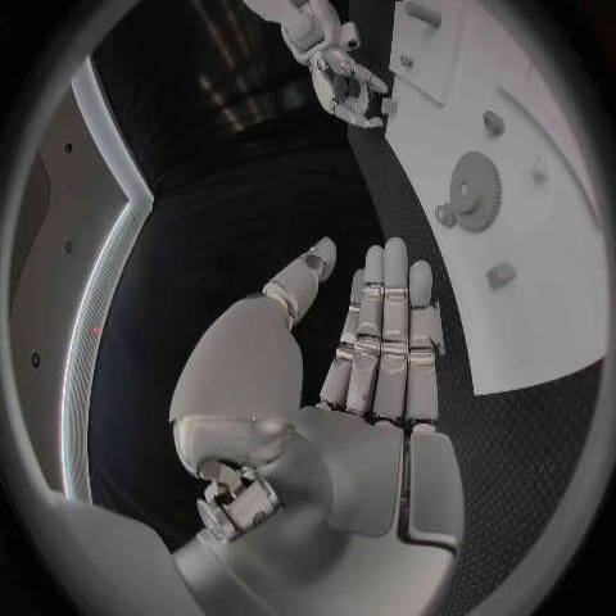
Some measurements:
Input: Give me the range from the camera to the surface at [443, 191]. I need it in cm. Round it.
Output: 16 cm.
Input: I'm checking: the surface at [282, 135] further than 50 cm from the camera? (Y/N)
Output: Y.
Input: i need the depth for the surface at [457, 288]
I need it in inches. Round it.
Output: 6 in.
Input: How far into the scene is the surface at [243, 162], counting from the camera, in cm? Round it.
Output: 113 cm.
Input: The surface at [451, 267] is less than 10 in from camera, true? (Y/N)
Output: Y.
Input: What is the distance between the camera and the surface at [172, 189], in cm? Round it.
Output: 112 cm.
